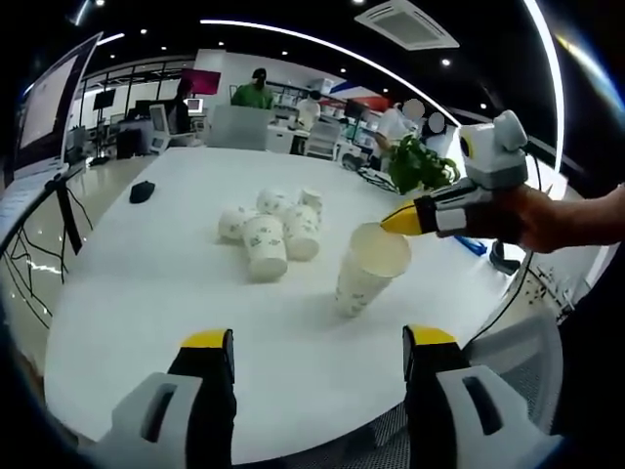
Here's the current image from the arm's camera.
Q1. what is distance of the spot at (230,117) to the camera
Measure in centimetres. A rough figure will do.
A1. 127

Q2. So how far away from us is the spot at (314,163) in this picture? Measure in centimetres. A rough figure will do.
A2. 111

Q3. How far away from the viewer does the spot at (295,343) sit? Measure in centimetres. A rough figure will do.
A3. 23

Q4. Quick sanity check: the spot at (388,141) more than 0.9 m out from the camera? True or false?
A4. true

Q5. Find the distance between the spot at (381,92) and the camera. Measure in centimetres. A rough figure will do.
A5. 469

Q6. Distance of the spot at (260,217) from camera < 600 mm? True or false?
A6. true

